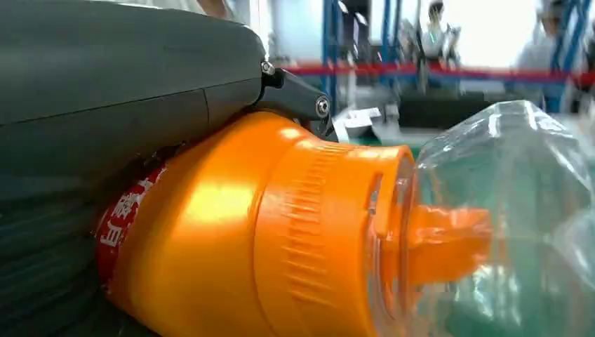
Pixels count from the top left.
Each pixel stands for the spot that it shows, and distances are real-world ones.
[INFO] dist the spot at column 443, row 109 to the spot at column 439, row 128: 5 centimeters.
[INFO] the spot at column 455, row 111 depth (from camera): 78 centimeters.
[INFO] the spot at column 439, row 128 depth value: 81 centimeters.
